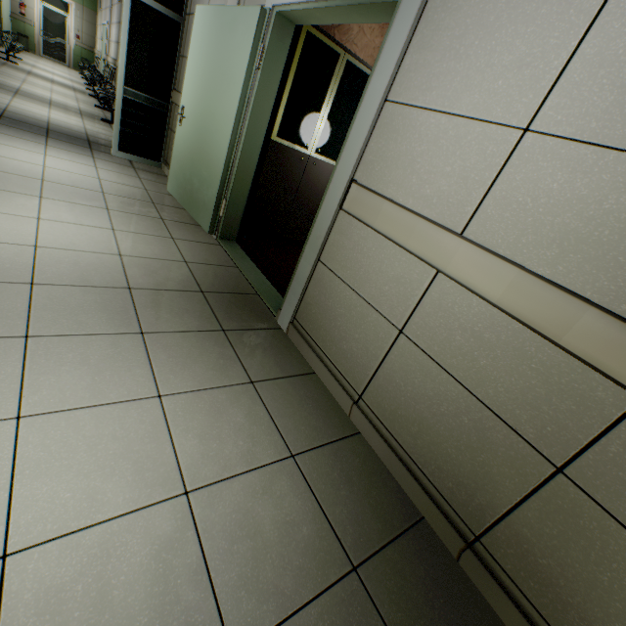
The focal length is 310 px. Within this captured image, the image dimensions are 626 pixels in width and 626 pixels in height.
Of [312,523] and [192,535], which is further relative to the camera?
[312,523]

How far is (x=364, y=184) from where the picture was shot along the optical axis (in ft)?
6.03

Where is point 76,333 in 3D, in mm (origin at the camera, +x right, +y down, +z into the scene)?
(-1250, 106, 1656)

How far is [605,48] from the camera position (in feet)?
3.38

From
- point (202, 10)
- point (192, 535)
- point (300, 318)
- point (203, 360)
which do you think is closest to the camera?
point (192, 535)

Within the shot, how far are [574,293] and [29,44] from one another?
72.3ft

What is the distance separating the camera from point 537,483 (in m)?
1.17

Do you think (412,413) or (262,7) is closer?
(412,413)

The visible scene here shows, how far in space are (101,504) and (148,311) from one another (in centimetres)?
121

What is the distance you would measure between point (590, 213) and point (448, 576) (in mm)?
1508

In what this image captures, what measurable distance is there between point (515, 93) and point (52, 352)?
232cm

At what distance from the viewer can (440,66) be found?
1.48m

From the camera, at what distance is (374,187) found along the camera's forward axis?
5.85 feet

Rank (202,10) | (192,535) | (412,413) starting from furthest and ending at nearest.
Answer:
(202,10) → (412,413) → (192,535)

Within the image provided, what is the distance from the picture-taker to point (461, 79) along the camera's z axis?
4.59 ft

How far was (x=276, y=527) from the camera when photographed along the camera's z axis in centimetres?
122

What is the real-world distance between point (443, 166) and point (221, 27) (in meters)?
3.03

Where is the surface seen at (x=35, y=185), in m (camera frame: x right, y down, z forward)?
(-2.62, -1.20, 2.95)

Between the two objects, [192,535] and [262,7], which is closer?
[192,535]

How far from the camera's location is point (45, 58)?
47.3ft

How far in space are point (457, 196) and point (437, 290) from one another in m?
0.43

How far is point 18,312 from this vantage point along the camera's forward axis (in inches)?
64.0

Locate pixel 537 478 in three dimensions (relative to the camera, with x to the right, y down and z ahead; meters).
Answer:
(0.84, 0.62, 1.17)
